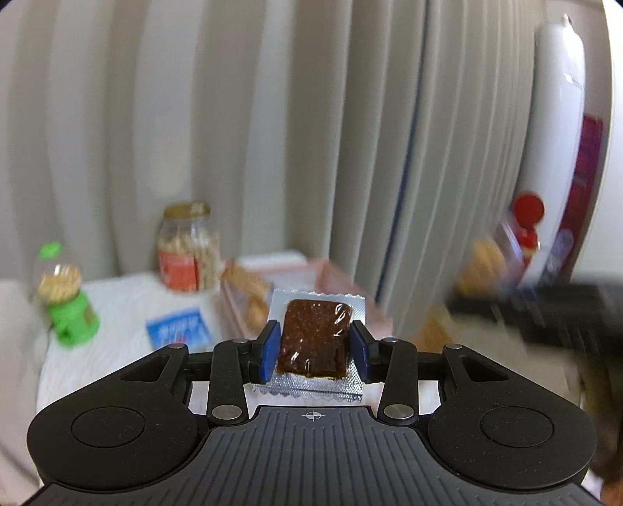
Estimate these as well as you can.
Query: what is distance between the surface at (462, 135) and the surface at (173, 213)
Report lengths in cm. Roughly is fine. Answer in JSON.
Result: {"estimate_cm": 88}
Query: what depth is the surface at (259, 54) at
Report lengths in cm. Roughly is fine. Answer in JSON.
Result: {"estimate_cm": 45}
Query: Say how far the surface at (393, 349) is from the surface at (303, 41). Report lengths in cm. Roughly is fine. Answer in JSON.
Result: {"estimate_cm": 61}
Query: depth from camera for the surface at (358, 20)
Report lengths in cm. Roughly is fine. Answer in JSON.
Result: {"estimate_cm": 48}
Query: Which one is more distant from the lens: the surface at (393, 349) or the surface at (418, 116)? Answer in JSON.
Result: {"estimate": "surface at (418, 116)"}
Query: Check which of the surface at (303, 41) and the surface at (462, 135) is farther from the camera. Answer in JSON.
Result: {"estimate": "surface at (462, 135)"}
